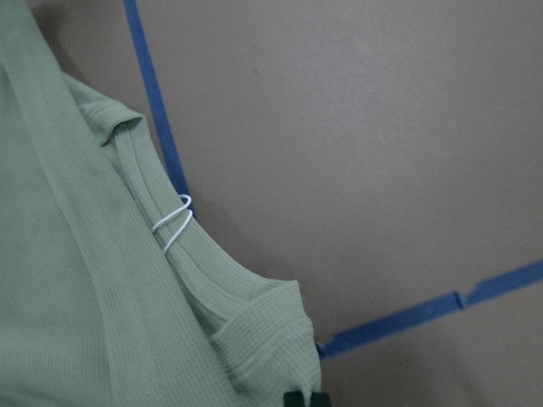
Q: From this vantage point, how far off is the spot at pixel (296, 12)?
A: 285 millimeters
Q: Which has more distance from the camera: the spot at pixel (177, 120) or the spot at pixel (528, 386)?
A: the spot at pixel (177, 120)
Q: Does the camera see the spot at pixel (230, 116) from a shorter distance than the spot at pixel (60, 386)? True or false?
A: false
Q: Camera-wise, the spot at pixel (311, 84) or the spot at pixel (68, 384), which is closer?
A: the spot at pixel (68, 384)
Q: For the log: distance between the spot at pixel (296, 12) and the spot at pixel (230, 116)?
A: 94 millimeters
